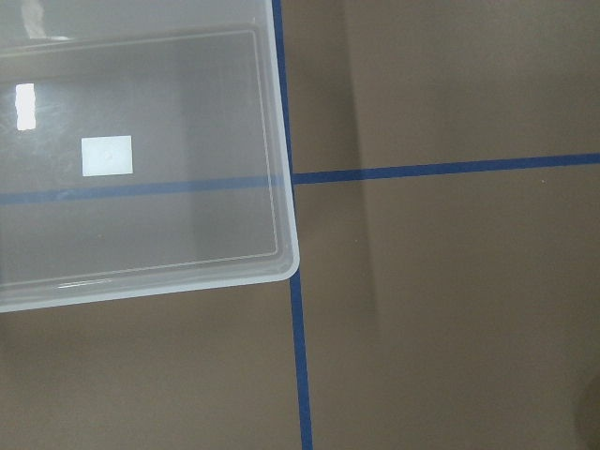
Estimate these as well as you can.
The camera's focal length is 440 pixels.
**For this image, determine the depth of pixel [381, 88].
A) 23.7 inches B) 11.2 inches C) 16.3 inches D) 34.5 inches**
C) 16.3 inches

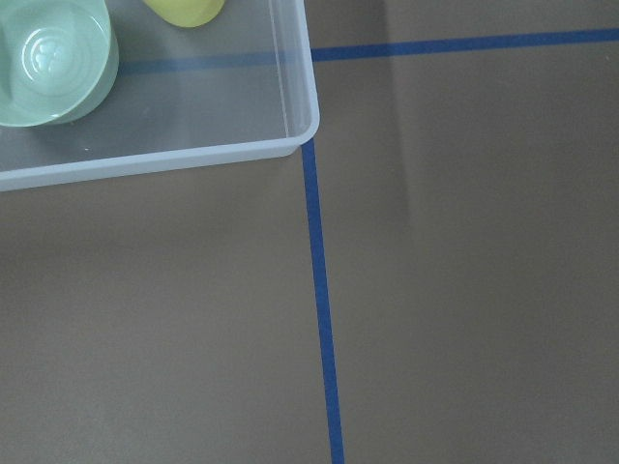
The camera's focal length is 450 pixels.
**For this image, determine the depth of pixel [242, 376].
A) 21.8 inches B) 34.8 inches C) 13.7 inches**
C) 13.7 inches

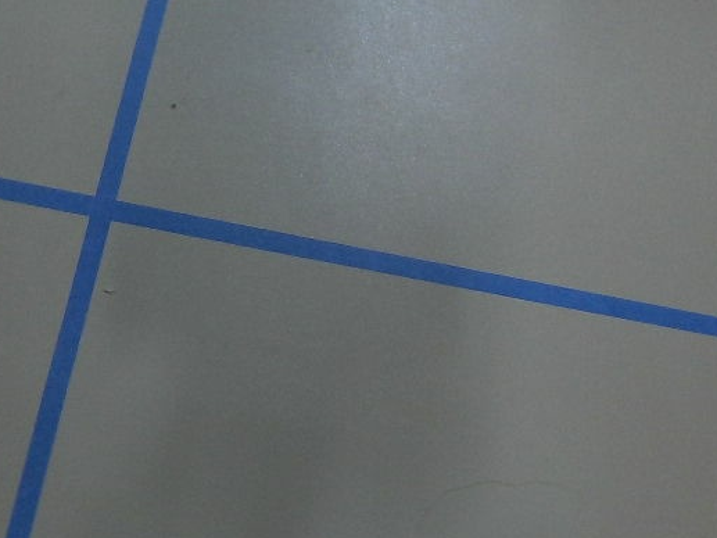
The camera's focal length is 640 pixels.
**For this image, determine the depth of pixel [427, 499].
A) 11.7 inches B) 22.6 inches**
A) 11.7 inches

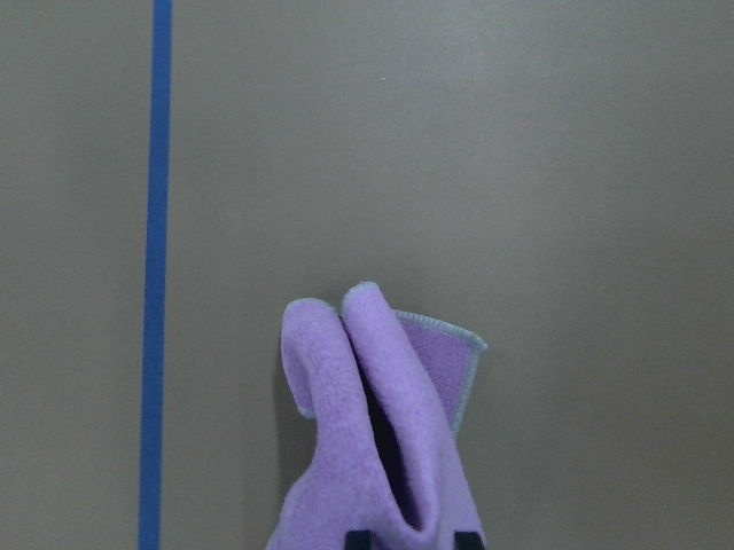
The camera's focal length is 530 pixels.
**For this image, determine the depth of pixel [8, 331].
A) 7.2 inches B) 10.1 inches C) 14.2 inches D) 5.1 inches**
B) 10.1 inches

